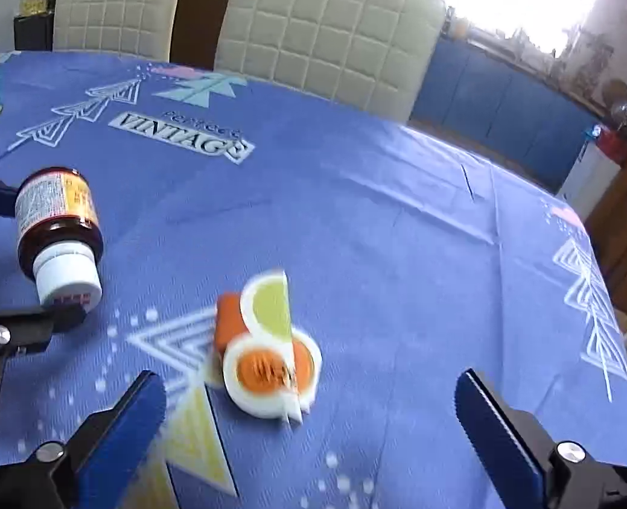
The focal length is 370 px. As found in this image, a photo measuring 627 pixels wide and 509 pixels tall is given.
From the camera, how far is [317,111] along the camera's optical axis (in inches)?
17.47

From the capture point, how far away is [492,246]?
31.0 cm

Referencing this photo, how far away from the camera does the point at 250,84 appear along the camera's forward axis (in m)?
0.478

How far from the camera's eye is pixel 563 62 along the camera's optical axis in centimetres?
234.6

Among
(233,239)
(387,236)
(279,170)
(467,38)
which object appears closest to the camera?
(233,239)

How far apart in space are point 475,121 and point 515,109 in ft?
1.144

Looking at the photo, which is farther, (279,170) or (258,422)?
(279,170)

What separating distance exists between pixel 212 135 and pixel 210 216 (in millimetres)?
131

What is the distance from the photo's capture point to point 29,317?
0.366ft

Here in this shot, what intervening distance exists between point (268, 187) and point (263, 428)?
19.7 cm

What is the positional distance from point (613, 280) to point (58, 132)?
1.957 metres

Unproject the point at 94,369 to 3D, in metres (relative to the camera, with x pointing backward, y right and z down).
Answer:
(-0.161, -0.113, 0.058)

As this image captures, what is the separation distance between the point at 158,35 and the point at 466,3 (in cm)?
288.5

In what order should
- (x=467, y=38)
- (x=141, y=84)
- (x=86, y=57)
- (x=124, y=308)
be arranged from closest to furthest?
(x=124, y=308), (x=141, y=84), (x=86, y=57), (x=467, y=38)

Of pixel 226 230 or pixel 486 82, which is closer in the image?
pixel 226 230

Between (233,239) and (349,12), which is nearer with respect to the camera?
(233,239)

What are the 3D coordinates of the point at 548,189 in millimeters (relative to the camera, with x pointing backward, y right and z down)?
(-2514, 1865, -542)

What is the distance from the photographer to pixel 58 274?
0.126 meters

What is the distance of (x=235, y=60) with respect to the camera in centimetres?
63.8

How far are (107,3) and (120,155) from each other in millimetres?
682

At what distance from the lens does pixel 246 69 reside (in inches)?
25.37

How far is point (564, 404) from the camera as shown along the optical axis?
200 mm

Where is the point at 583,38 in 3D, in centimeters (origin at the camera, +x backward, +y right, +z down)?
(-213.3, 229.1, -188.9)
